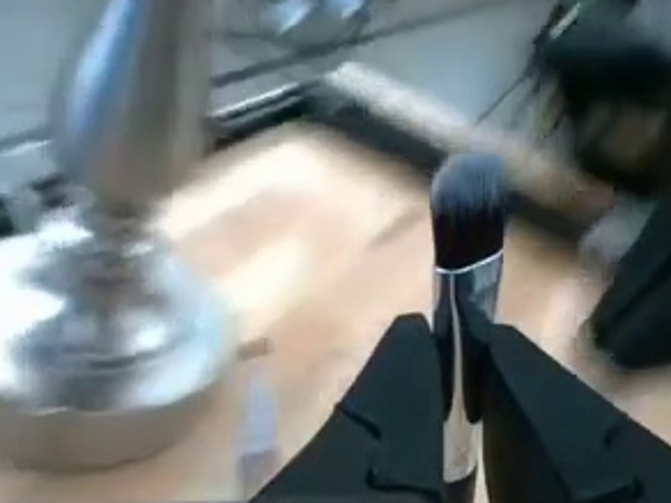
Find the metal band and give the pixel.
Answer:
(460, 315)

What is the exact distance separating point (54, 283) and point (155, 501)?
0.332 ft

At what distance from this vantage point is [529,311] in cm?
52.2

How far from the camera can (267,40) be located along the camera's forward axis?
336.1 cm

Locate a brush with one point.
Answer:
[465, 242]

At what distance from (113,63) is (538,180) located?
1.644 ft

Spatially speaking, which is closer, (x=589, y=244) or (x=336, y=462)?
(x=336, y=462)

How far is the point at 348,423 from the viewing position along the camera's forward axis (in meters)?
0.074

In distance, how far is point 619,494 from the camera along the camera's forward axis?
2.35 inches

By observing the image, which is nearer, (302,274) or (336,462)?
(336,462)

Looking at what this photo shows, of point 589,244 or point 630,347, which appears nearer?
point 630,347

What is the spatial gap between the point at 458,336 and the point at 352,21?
12.044ft

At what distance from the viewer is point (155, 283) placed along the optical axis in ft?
1.159

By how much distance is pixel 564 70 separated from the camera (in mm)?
231

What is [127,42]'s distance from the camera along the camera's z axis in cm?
26.2

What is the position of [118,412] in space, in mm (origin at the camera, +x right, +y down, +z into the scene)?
(-86, 64, 308)

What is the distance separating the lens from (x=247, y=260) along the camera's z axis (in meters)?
0.473

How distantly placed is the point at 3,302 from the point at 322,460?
0.967 feet

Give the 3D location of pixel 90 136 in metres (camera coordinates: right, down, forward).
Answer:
(-0.088, -0.042, 0.276)
